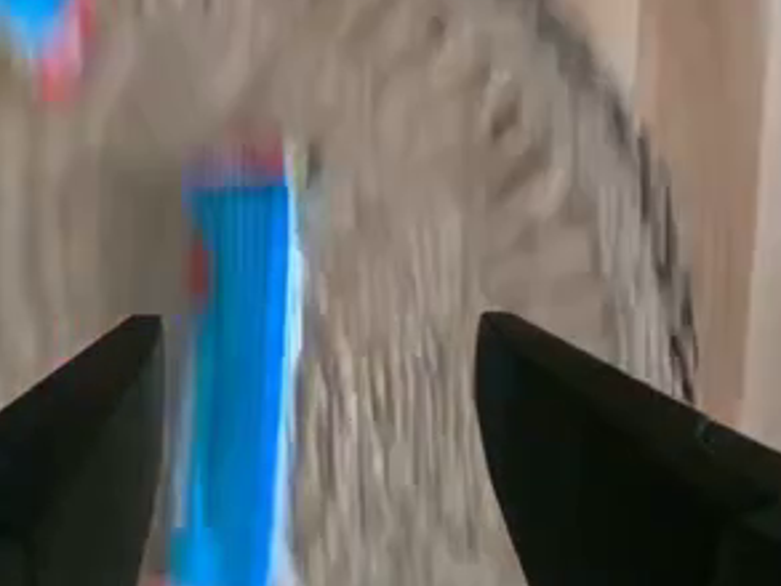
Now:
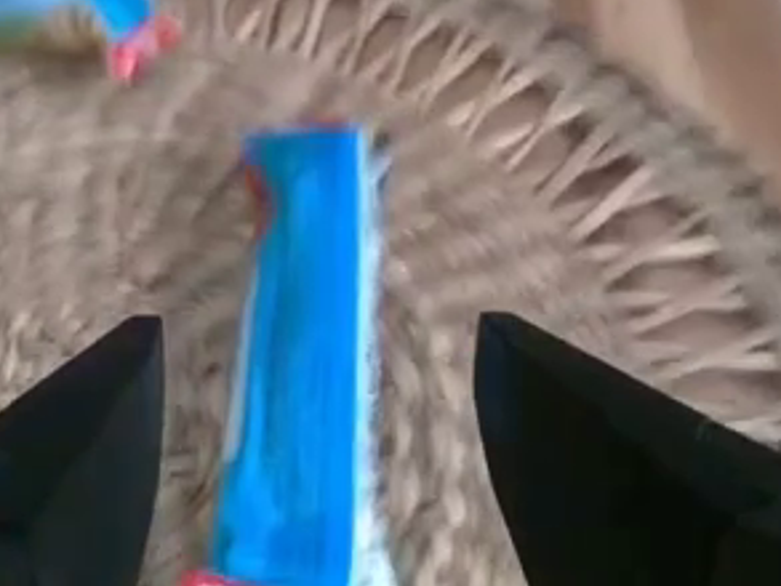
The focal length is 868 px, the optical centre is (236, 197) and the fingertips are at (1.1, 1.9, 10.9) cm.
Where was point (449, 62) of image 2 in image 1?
[393, 28]
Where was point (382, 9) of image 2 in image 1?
out of view
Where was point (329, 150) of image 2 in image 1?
[264, 206]
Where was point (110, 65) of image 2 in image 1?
[35, 88]
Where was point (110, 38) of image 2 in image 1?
[31, 51]
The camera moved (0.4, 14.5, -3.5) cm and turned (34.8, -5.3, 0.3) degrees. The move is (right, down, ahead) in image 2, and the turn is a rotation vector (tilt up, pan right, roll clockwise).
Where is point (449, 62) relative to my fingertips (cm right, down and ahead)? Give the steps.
In image 1: (393, 28)
Lens distortion: small
Corrected for the turn = (393, 28) rotated by (-34.8, 5.3, -0.3) degrees = (495, 581)
Disparity in y = 581 − 62 = 519 px
Pixels from centre = 581 − 197 = 384 px
Depth = (focal length × move down − pixels from centre × move ahead) ÷ disparity = (868 × 14.5 − 384 × (-3.5)) ÷ 519 = (12586 − (-1344)) ÷ 519 = 13930 ÷ 519 = 26.8 cm
Right of the camera = (x − centre x) × depth ÷ focal length = (449 − 236) × 26.8 ÷ 868 = 6.6 cm
Down from the camera = (y − centre y) × depth ÷ focal length = (62 − 197) × 26.8 ÷ 868 = -4.2 cm
From the fingertips = (right, down, depth) − fingertips = (6.6, -4.2, 26.8) − (1.1, 1.9, 10.9) = (5.5, -6.1, 15.9) cm
Between the fingers? no
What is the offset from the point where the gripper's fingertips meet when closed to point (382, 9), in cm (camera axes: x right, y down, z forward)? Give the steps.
In image 1: out of view, so can't triangulate
Depth by eye ≈ 28.3 cm
Right of the camera = (x − centre x) × depth ÷ focal length = (382 − 236) × 28.3 ÷ 868 = 4.8 cm
Down from the camera = (y − centre y) × depth ÷ focal length = (9 − 197) × 28.3 ÷ 868 = -6.1 cm
From the fingertips = (right, down, depth) − fingertips = (4.8, -6.1, 28.3) − (1.1, 1.9, 10.9) = (3.7, -8.0, 17.4) cm
Between the fingers? no
